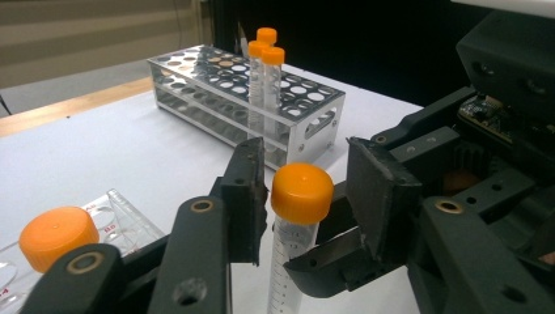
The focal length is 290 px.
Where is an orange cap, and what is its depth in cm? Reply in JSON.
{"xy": [303, 185], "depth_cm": 9.7}
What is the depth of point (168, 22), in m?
1.58
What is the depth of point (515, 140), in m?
0.11
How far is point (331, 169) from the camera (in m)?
0.33
